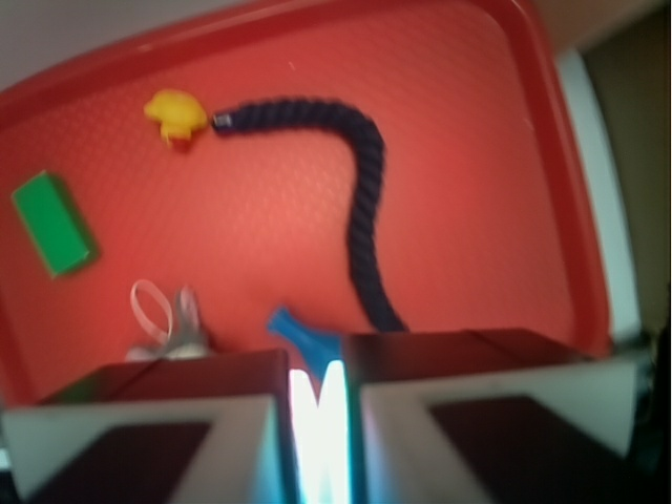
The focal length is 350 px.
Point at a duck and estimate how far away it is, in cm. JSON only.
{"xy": [175, 112], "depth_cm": 20.0}
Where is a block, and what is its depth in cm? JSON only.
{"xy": [50, 225], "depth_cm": 20.6}
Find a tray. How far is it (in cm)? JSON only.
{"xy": [494, 189], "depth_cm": 22.2}
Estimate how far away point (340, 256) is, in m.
0.223
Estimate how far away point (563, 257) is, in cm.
22.6
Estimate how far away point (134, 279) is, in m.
0.219
